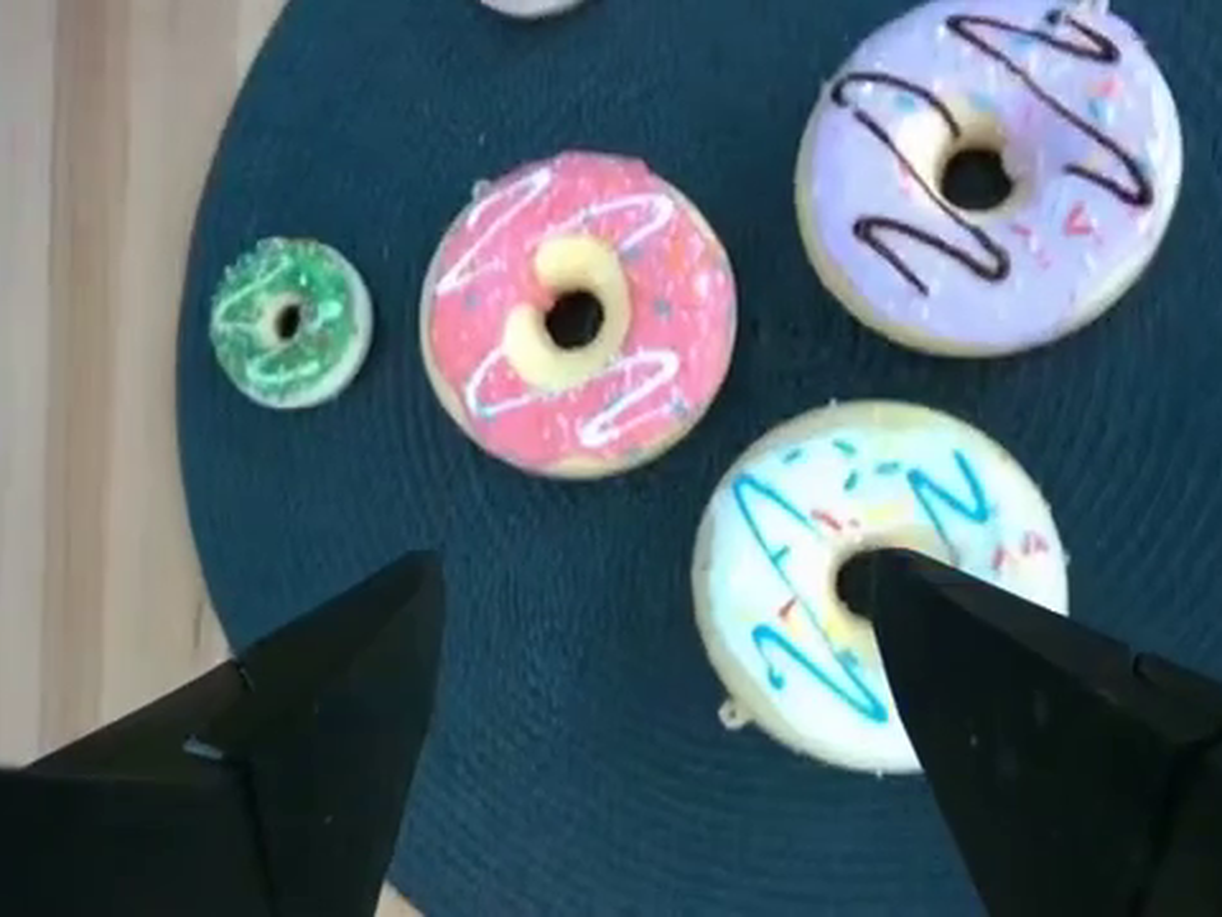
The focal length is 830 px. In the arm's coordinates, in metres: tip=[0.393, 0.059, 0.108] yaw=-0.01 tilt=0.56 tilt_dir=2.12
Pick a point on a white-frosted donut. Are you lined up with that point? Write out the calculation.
White-frosted donut: pixel (877, 472)
Spot straight below the gripper: (756, 573)
Gap right in the picture ≈ 0.026 m
Gap up in the picture ≈ 0.021 m
Picture right, in the arm's axes = (cos(yaw), sin(yaw)) = (cos(-0.01), sin(-0.01)) = (1.000, -0.010)
Picture up, in the arm's axes = (-sin(yaw), cos(yaw)) = (0.010, 1.000)
Move = gap right * picture right + gap up * picture up = 0.026 * (1.000, -0.010) + 0.021 * (0.010, 1.000) = (0.026, 0.021) m
New position = tip + move = (0.393, 0.059) + (0.026, 0.021) = (0.419, 0.080) m
Distance to move = sqrt(0.026^2 + 0.021^2) = 0.033 m
Lined up (within 0.02 m)? 0.033 >= 0.02, so no
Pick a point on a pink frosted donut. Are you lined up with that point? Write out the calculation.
Pink frosted donut: pixel (579, 225)
Spot straight below the gripper: (756, 573)
Gap right in the picture ≈ -0.041 m
Gap up in the picture ≈ 0.084 m
Picture right, in the arm's axes = (cos(yaw), sin(yaw)) = (cos(-0.01), sin(-0.01)) = (1.000, -0.010)
Picture up, in the arm's axes = (-sin(yaw), cos(yaw)) = (0.010, 1.000)
Move = gap right * picture right + gap up * picture up = -0.041 * (1.000, -0.010) + 0.084 * (0.010, 1.000) = (-0.040, 0.084) m
New position = tip + move = (0.393, 0.059) + (-0.040, 0.084) = (0.353, 0.143) m
Distance to move = sqrt((-0.040)^2 + 0.084^2) = 0.093 m
Lined up (within 0.02 m)? 0.093 >= 0.02, so no
